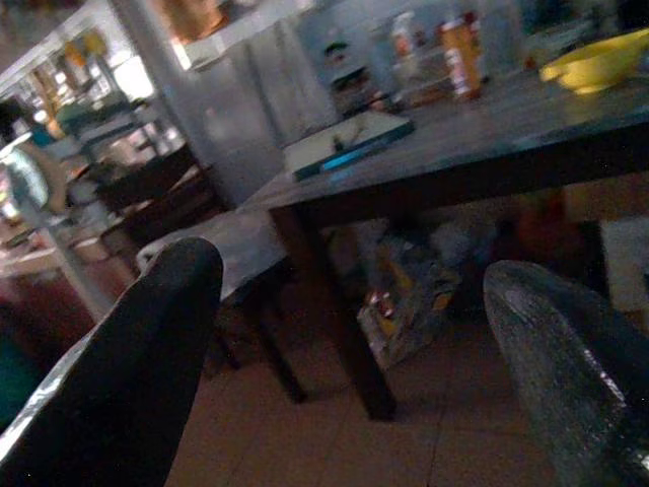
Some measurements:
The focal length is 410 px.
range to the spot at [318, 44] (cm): 116.1
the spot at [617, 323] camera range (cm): 6.7
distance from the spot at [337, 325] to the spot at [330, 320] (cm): 2.0
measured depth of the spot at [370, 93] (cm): 112.8
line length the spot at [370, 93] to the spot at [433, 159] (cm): 58.9
